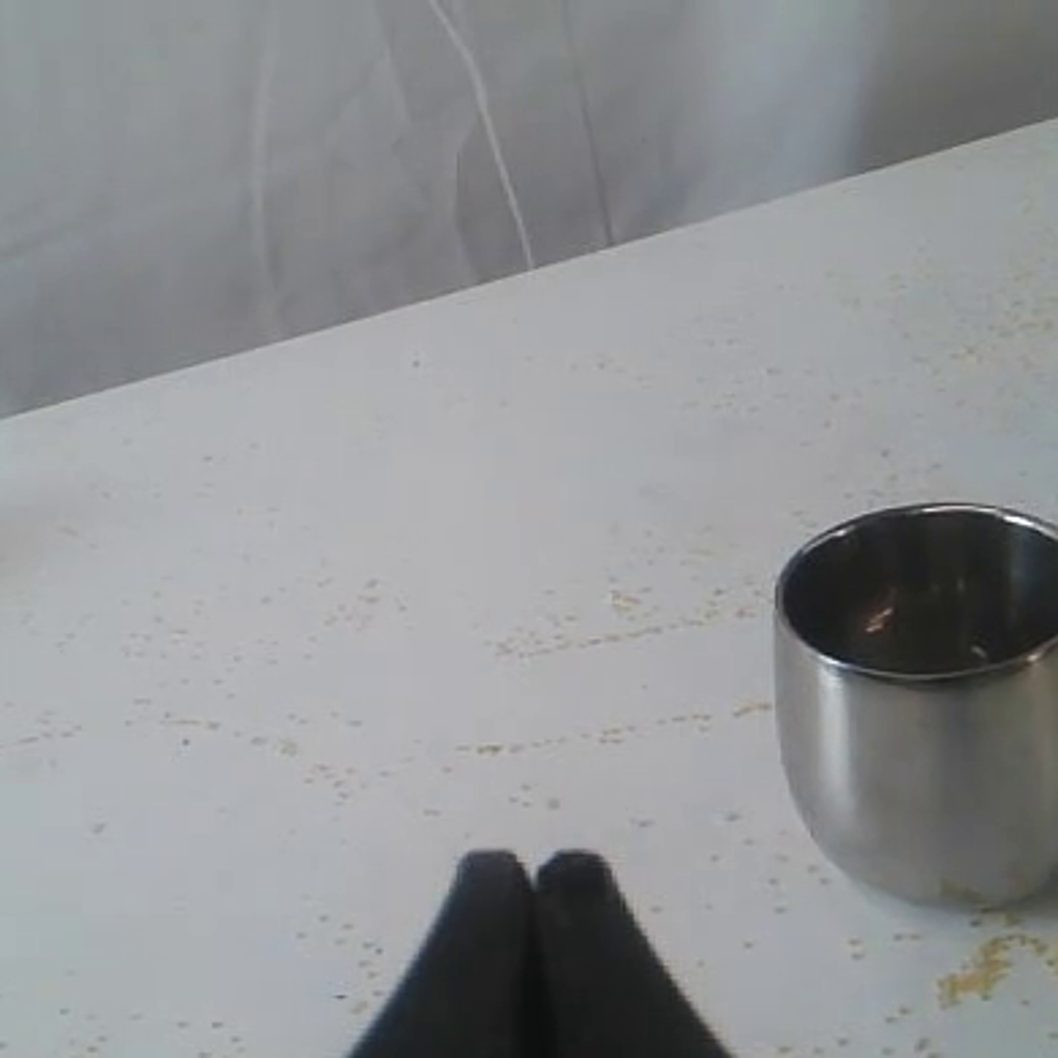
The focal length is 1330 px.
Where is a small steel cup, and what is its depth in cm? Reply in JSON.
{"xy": [942, 640], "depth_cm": 32.5}
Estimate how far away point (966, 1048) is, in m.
0.283
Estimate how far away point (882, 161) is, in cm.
78.1
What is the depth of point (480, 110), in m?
0.750
